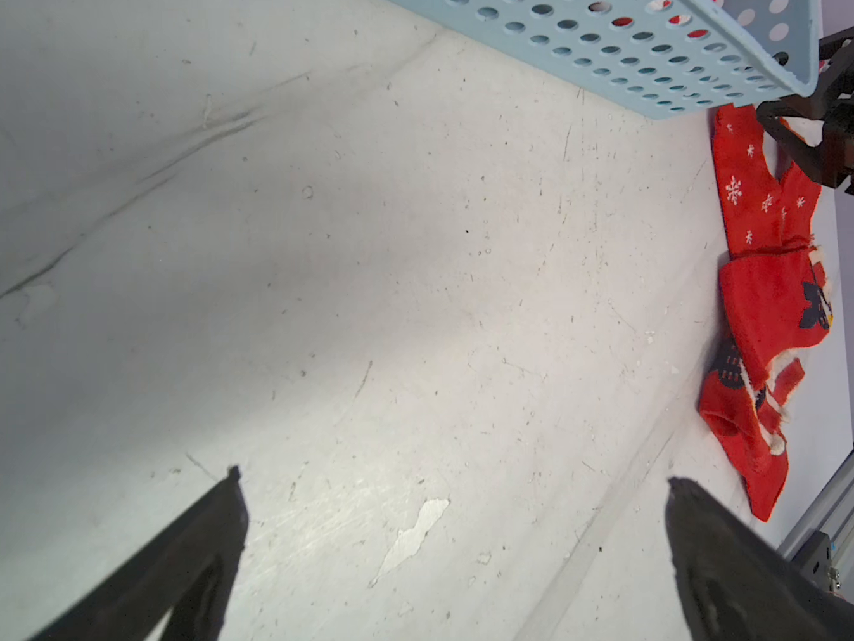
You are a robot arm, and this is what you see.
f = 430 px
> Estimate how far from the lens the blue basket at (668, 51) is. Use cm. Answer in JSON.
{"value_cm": 18.7}
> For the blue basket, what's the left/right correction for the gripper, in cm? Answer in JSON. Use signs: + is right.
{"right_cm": 9.0}
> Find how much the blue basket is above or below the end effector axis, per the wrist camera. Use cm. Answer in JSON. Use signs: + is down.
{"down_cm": -8.0}
